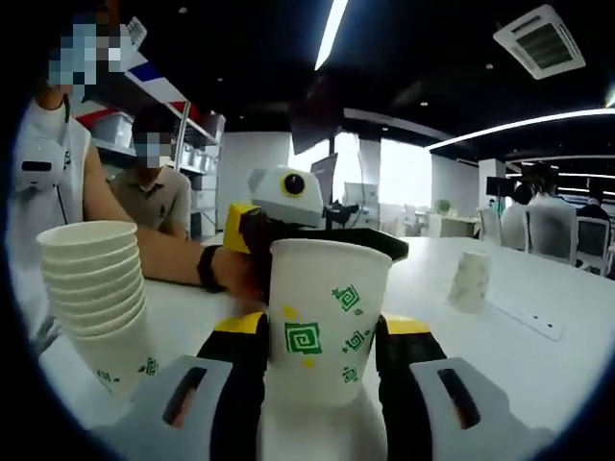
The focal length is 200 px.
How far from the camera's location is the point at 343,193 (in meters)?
4.807

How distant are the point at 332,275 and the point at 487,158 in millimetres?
7084

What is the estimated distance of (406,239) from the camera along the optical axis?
80.6cm

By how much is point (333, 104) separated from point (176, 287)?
0.777 m

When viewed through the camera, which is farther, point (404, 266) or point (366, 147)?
point (366, 147)

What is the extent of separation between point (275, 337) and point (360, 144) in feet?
17.713

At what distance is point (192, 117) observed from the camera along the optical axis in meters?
2.513

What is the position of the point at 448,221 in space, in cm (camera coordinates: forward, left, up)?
(321.8, -239.3, 3.0)

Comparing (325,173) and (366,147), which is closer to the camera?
(325,173)

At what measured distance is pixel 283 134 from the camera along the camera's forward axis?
15.538 feet

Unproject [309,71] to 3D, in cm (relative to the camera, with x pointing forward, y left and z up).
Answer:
(245.9, 12.8, 229.1)

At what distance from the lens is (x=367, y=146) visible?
495.2cm

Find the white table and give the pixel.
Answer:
(500, 365)

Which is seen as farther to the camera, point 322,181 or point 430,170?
point 430,170

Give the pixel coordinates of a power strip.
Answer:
(534,322)

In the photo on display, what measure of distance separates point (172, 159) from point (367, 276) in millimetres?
2400

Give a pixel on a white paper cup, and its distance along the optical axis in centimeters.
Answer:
(324, 327), 8.2 centimeters

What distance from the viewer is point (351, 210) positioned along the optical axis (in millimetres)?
2294

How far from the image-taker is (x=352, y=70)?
239.9cm

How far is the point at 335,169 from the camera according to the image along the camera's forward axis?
870mm
